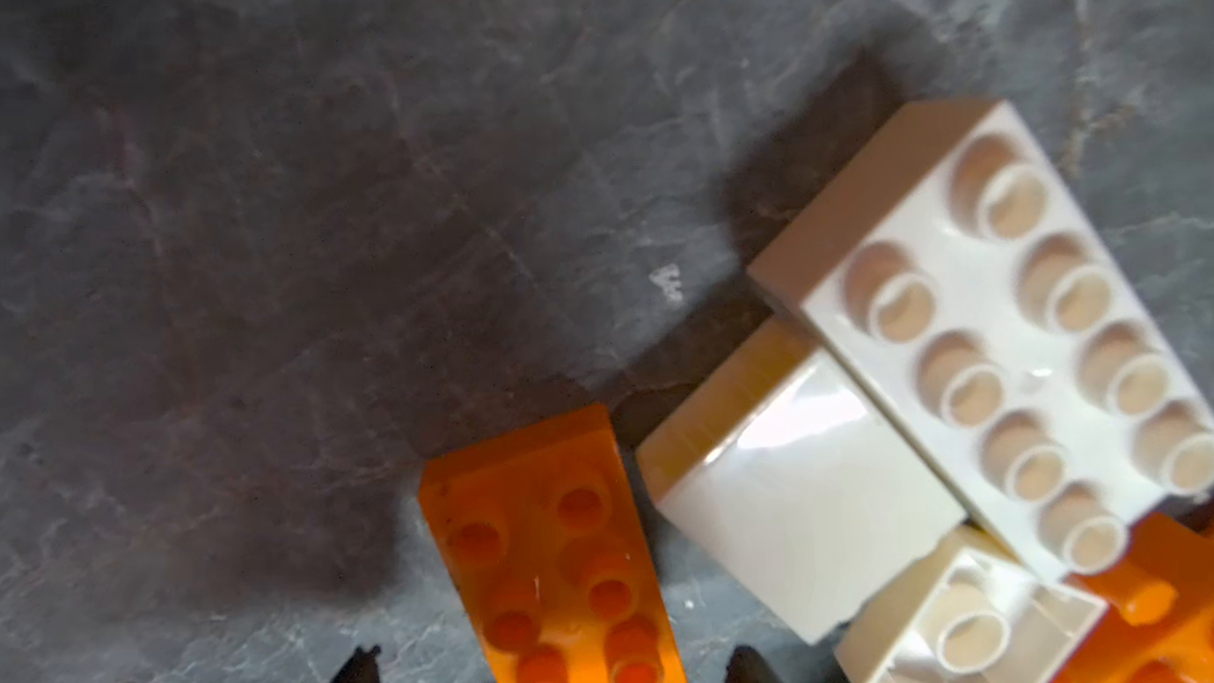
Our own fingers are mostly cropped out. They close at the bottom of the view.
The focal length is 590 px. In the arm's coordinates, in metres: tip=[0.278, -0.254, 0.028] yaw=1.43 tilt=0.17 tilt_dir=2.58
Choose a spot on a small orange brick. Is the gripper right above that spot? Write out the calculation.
Small orange brick: at (561, 597)
Spot straight below the gripper: (551, 658)
Offset right in the picture ≈ 0.002 m
Offset up in the picture ≈ 0.010 m
Picture right, in the arm's axes = (cos(yaw), sin(yaw)) = (cos(1.43), sin(1.43)) = (0.140, 0.990)
Picture up, in the arm's axes = (-sin(yaw), cos(yaw)) = (-0.990, 0.140)
Move = offset right × picture right + offset up × picture up = 0.002 × (0.140, 0.990) + 0.010 × (-0.990, 0.140) = (-0.010, 0.003) m
Target = tip + move = (0.278, -0.254) + (-0.010, 0.003) = (0.268, -0.251) m
Distance to move = √((-0.010)² + 0.003²) = 0.010 m
Lined up (within 0.02 m)? 0.010 < 0.02, so yes
